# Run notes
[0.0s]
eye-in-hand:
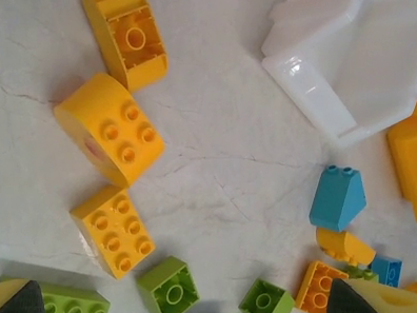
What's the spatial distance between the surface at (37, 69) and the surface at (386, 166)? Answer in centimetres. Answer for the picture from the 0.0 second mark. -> I'd say 40.7 cm.
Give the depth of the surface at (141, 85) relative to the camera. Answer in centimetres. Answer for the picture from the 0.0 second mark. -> Somewhere near 25.3 cm.
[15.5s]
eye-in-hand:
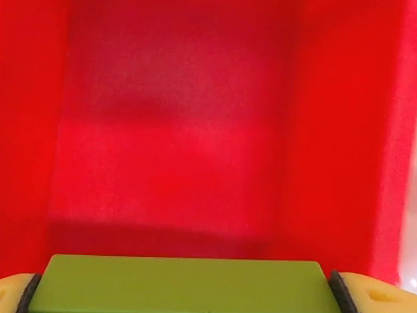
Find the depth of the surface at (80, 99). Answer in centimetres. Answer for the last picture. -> Depth: 17.0 cm.
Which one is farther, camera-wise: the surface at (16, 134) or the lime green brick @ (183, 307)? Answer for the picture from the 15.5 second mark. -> I'd go with the surface at (16, 134).
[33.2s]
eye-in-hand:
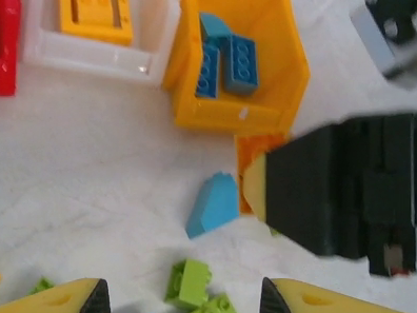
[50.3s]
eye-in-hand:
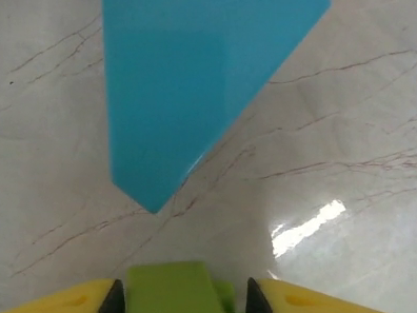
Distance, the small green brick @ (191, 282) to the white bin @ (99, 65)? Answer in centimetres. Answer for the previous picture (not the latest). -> Approximately 19.2 cm.
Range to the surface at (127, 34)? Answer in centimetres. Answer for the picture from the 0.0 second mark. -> It's 23.6 cm away.
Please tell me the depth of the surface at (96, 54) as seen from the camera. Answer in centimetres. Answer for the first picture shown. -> The depth is 24.6 cm.
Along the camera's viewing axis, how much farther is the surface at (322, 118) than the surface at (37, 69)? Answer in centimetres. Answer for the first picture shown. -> The surface at (322, 118) sits 12.7 cm further back.
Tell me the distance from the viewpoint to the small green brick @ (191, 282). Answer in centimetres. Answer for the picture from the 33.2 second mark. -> Its depth is about 31.0 cm.
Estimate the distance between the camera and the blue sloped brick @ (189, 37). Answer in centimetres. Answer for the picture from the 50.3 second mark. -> Roughly 6.7 cm.
